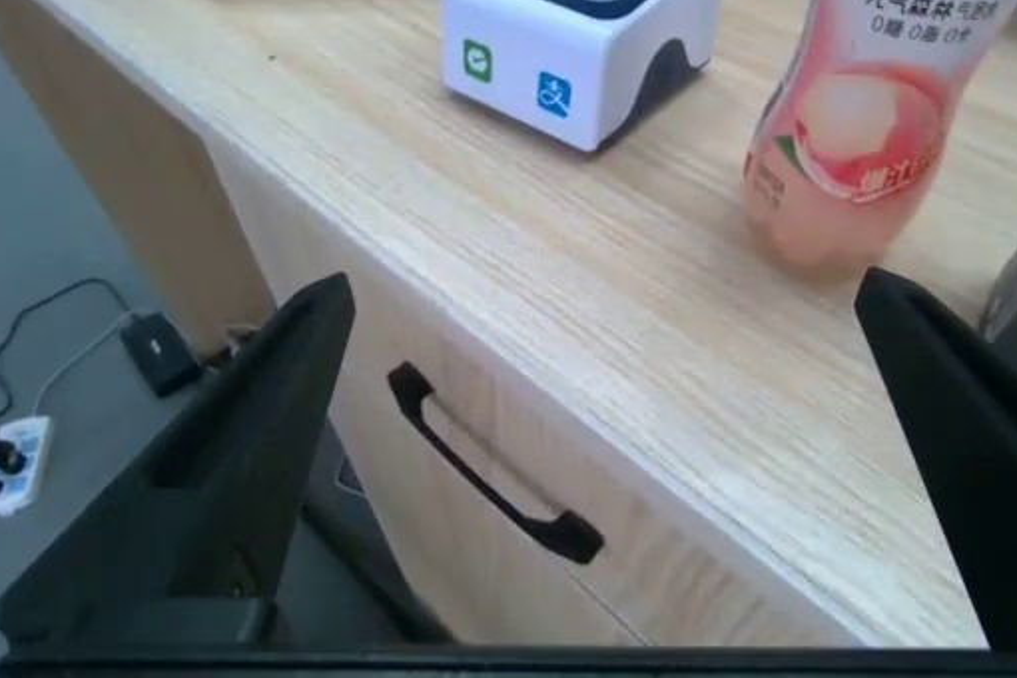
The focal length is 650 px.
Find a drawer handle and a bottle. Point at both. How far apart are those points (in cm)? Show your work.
Drawer handle: at (567, 535), depth: about 28.2 cm
Bottle: at (908, 16), depth: about 18.0 cm
Difference across the image: about 20.3 cm
Depth difference = 28.2 - 18.0 = 10.2 cm
Straight-line distance = sqrt(difference across the image^2 + depth difference^2) = sqrt(20.3^2 + 10.2^2) = 22.7 cm
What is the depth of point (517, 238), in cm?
27.8
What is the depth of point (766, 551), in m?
0.197
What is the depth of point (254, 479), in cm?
8.2
